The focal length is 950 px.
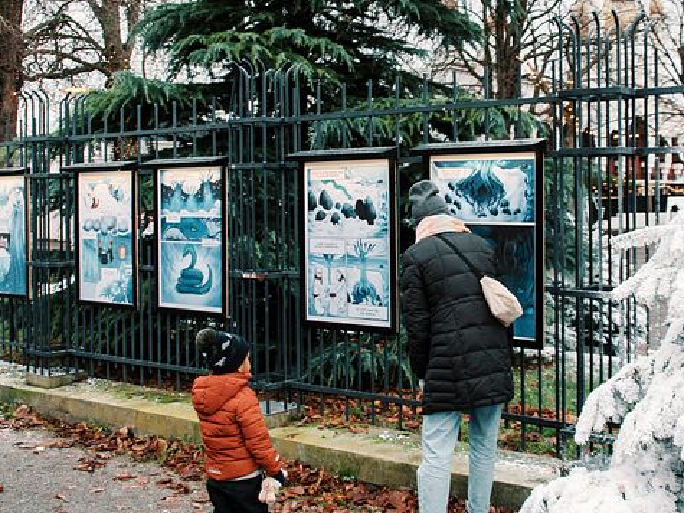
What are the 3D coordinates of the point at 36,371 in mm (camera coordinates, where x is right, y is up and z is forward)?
(-2948, -1106, 9132)

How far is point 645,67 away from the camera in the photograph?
538 centimetres

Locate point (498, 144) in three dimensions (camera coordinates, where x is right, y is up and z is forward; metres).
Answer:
(0.98, 0.70, 6.00)

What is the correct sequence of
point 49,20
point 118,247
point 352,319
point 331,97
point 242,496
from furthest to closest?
1. point 49,20
2. point 331,97
3. point 118,247
4. point 352,319
5. point 242,496

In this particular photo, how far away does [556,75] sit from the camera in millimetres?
5742

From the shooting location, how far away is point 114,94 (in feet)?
31.7

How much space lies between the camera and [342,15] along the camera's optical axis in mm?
10541

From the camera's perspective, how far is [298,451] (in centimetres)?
683

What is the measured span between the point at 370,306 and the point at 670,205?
293cm

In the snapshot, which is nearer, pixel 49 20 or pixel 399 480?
pixel 399 480

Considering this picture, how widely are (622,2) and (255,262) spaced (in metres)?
23.0

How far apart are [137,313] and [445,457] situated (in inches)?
197

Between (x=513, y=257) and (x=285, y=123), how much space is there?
2.24 metres

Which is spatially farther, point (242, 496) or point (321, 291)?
point (321, 291)

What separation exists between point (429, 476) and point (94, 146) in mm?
5775

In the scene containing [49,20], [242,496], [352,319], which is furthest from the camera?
[49,20]

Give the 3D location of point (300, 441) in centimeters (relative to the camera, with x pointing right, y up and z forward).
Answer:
(-30, -132, 683)

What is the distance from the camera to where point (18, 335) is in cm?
1058

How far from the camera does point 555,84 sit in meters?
5.76

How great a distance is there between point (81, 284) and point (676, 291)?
250 inches

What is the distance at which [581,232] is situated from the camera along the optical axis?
19.0 ft

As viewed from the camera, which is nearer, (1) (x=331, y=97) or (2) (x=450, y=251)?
(2) (x=450, y=251)

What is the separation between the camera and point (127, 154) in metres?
10.00
